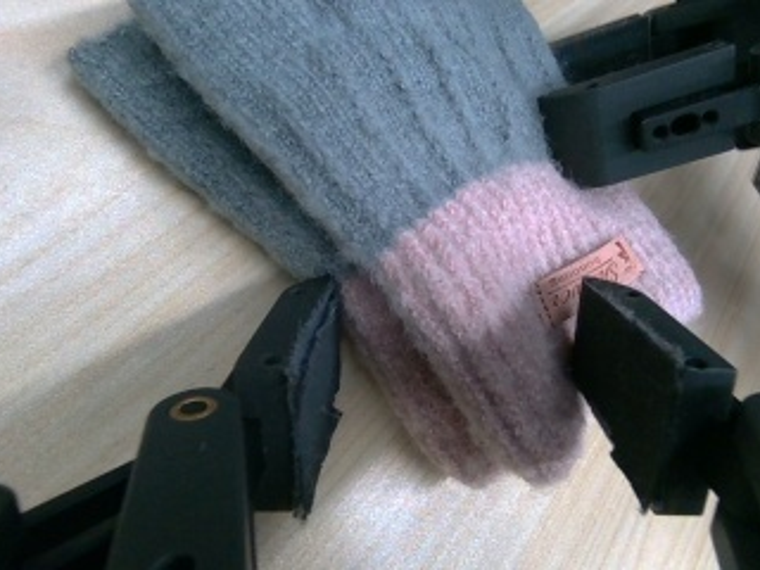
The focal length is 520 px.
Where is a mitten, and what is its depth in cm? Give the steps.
Position in the image: (124, 72)
Edges: (96, 41), (495, 471)
Apparent size = √((495 − 96)² + (471 − 41)²) = 587 px
True size ≈ 11.8 cm
Depth = focal length × true size ÷ apparent size = 520 × 11.8 ÷ 587 = 10.5 cm
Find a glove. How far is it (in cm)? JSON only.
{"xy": [374, 96], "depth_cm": 10.9}
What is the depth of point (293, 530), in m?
0.097
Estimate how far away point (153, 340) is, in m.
0.093
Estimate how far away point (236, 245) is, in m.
0.105
